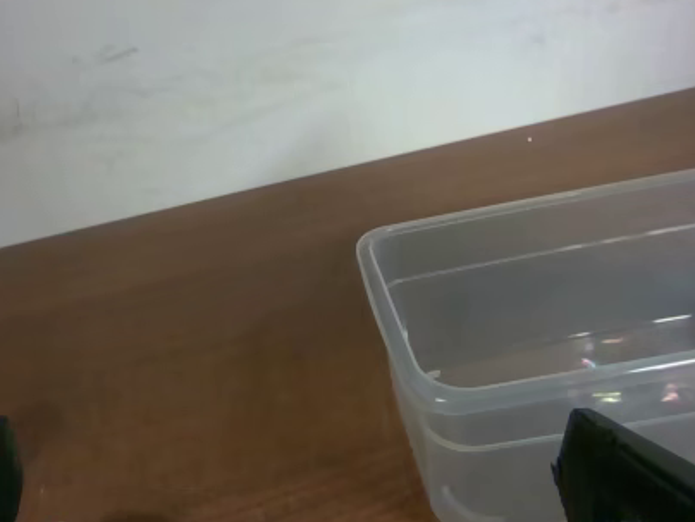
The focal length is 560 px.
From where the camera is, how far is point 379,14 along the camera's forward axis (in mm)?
599

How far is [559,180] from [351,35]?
26.4cm

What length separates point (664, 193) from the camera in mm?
313

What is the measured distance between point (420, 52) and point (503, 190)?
0.190 meters

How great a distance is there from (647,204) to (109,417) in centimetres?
34.1

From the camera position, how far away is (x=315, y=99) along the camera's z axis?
0.623 m

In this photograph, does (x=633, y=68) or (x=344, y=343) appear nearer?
(x=344, y=343)

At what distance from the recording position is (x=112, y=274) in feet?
1.653

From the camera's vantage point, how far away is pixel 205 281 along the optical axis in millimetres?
478

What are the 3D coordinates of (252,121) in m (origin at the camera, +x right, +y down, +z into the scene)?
(-0.107, -0.156, 0.613)

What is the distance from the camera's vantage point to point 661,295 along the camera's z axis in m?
0.357

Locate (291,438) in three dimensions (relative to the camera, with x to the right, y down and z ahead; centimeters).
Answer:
(-3.3, 10.1, 31.9)

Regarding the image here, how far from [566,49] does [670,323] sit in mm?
436

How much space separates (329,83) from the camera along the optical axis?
2.029ft

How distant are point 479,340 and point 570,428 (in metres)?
0.261

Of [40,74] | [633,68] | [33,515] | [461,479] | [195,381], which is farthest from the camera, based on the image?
[633,68]

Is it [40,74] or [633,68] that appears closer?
[40,74]

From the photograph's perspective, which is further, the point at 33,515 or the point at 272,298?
the point at 272,298

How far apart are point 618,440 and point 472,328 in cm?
26.6

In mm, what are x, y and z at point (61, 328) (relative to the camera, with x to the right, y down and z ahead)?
(-234, 55, 438)

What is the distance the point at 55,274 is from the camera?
1.691ft

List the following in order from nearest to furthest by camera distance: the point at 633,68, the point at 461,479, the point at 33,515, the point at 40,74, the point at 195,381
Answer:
the point at 461,479, the point at 33,515, the point at 195,381, the point at 40,74, the point at 633,68

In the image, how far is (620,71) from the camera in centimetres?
72.3
